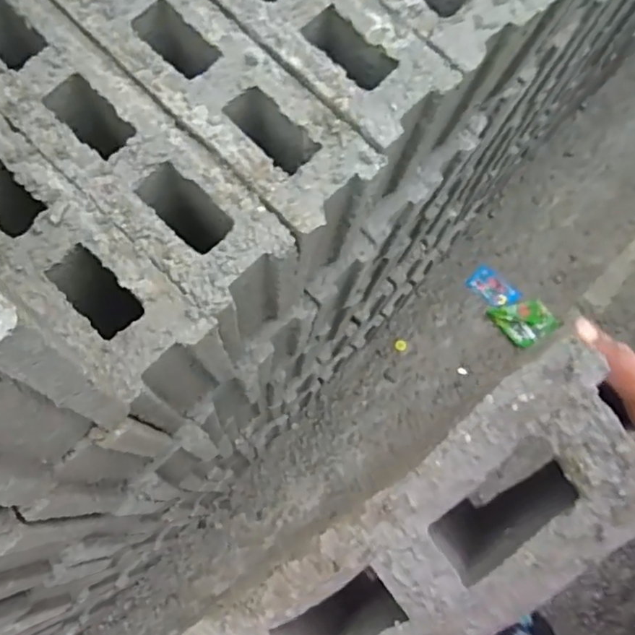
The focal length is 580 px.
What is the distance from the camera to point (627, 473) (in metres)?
0.28

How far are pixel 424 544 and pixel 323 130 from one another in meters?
0.34

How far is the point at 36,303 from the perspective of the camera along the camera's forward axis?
43.5 centimetres

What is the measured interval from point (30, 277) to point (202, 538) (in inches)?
40.90

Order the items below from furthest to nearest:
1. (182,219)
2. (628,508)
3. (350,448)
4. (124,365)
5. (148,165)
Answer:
(350,448)
(182,219)
(148,165)
(124,365)
(628,508)

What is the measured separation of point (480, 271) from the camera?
62.90 inches

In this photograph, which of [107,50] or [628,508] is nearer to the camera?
[628,508]

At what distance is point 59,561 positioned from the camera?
1.829 ft

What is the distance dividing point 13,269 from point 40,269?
0.068ft

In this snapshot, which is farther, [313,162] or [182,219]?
[182,219]

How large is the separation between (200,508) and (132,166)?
104.0 cm

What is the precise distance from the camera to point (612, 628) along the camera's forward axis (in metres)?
1.28

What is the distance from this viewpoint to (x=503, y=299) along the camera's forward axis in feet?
5.14

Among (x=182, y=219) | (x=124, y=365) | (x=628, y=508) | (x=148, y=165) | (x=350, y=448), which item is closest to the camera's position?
(x=628, y=508)

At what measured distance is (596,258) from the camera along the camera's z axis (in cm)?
159.4

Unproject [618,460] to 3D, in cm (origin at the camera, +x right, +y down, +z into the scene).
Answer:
(14.5, 7.1, 28.5)

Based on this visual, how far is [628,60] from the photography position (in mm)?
1796

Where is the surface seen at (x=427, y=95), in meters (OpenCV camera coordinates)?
(0.089, -0.181, 0.511)

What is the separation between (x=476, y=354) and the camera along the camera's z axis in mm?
1518

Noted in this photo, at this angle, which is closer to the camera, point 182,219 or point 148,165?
point 148,165

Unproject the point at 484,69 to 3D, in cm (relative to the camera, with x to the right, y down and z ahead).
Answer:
(15.8, -23.5, 59.8)

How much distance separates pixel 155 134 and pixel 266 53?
0.12m

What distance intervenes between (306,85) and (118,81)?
15.8 cm
